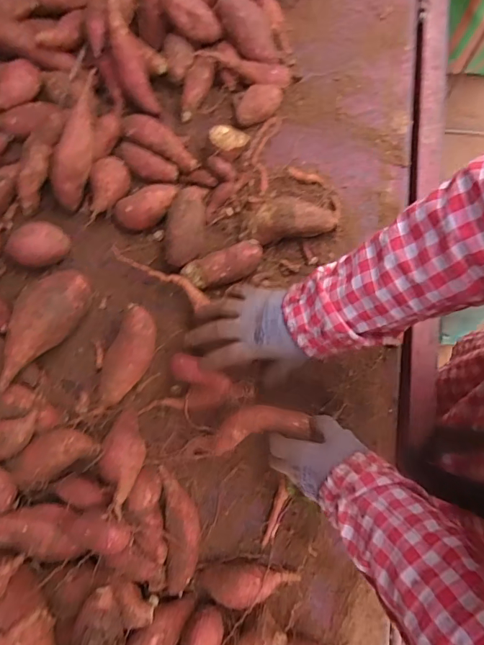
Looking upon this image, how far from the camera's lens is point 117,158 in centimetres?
60.4

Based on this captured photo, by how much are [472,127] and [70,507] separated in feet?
5.258

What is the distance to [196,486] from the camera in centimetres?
54.0

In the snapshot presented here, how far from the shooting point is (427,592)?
307 mm

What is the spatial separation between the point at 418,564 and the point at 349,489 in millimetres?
86

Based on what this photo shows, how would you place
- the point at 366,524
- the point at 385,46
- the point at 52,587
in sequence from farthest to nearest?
the point at 385,46 → the point at 52,587 → the point at 366,524

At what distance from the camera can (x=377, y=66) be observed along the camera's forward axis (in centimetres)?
65.0

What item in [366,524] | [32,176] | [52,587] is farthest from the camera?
[32,176]

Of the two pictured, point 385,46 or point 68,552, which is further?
point 385,46

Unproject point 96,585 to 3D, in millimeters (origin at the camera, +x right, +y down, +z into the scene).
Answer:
(-166, 300, 475)

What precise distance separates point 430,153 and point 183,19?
0.418 m

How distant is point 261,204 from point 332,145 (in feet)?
0.504

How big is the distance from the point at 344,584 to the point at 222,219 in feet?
1.667

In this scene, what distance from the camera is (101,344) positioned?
0.585 meters

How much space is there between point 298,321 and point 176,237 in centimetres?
21.2

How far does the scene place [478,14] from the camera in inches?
42.22

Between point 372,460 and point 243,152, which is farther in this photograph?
point 243,152

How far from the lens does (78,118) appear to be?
549 millimetres

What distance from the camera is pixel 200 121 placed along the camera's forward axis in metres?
0.634

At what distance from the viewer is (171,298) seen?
2.015ft

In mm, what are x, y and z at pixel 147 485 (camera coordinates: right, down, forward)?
(-115, 198, 506)

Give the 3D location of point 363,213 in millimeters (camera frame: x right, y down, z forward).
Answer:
(176, -158, 603)

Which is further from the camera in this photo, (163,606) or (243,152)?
(243,152)
